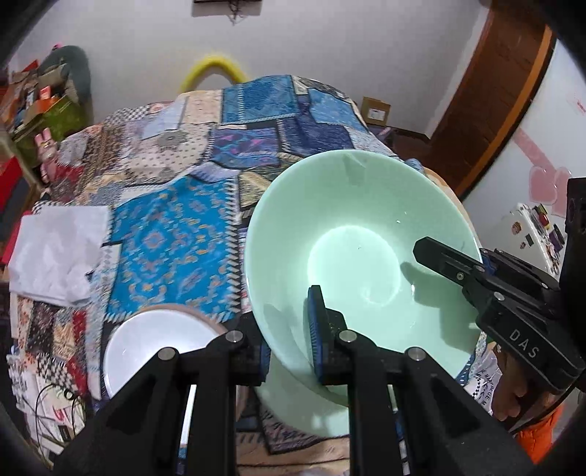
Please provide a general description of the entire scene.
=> A black gripper holds a round, pale green bowl over a large surface covered in multicoloured patchwork fabric. A round white dish, another pale green dish and a white cloth-like item rest nearby. The room has light walls, a brown door at the upper right and assorted clutter along the left side.
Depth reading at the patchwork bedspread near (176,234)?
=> 31.2cm
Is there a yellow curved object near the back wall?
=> Yes, there is.
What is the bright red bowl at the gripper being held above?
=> The bowl at the gripper is pale mint green rather than red, and it is above a patchwork-patterned cloth.
